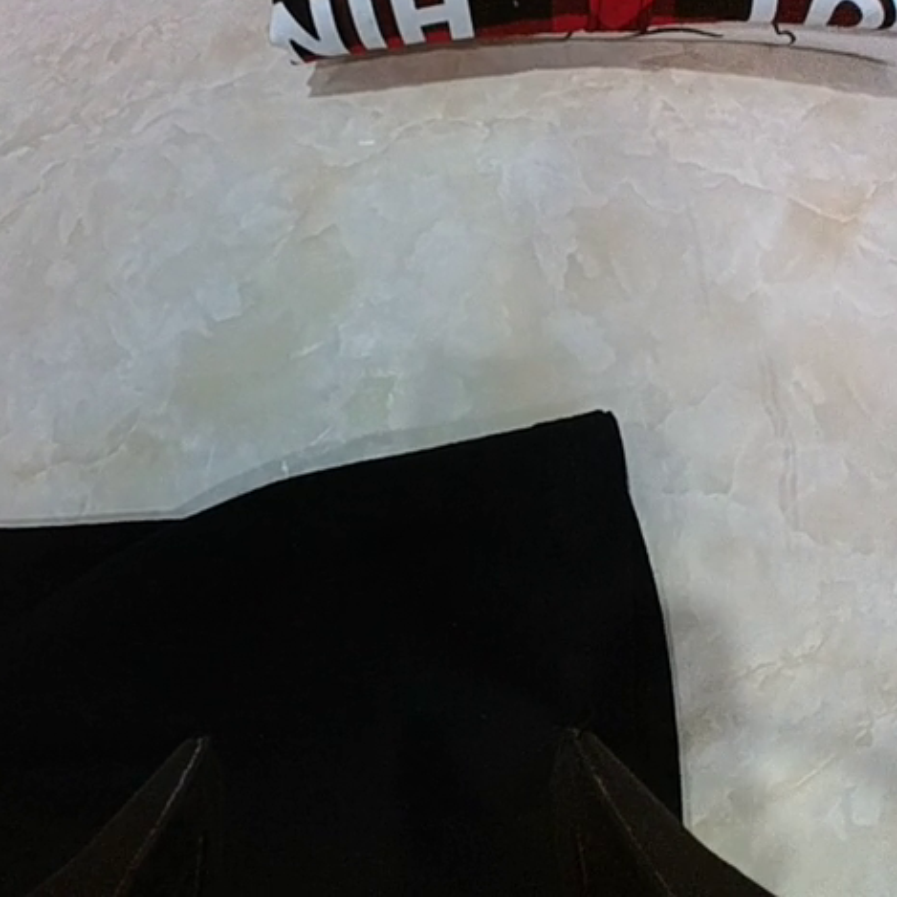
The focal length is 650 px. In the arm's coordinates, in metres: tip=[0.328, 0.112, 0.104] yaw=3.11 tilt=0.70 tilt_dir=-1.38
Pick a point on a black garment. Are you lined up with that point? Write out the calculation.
Black garment: at (383, 637)
Where the gripper would land, going straight down: (445, 688)
Error right in the image ~ -0.019 m
Error up in the image ~ 0.016 m
Image right, in the arm's axes = (cos(yaw), sin(yaw)) = (cos(3.11), sin(3.11)) = (-1.000, 0.032)
Image up, in the arm's axes = (-sin(yaw), cos(yaw)) = (-0.032, -1.000)
Move = error right * image right + error up * image up = -0.019 * (-1.000, 0.032) + 0.016 * (-0.032, -1.000) = (0.018, -0.017) m
New position = tip + move = (0.328, 0.112) + (0.018, -0.017) = (0.346, 0.095) m
Distance to move = sqrt(0.018**2 + (-0.017)**2) = 0.025 m
Lined up (within 0.02 m)? 0.025 >= 0.02, so no
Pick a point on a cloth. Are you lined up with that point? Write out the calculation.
Cloth: at (324, 18)
Where the gripper would land, going straight down: (445, 688)
Error right in the image ~ -0.028 m
Error up in the image ~ 0.226 m
Image right, in the arm's axes = (cos(yaw), sin(yaw)) = (cos(3.11), sin(3.11)) = (-1.000, 0.032)
Image up, in the arm's axes = (-sin(yaw), cos(yaw)) = (-0.032, -1.000)
Move = error right * image right + error up * image up = -0.028 * (-1.000, 0.032) + 0.226 * (-0.032, -1.000) = (0.021, -0.227) m
New position = tip + move = (0.328, 0.112) + (0.021, -0.227) = (0.349, -0.115) m
Distance to move = sqrt(0.021**2 + (-0.227)**2) = 0.228 m
Lined up (within 0.02 m)? 0.228 >= 0.02, so no
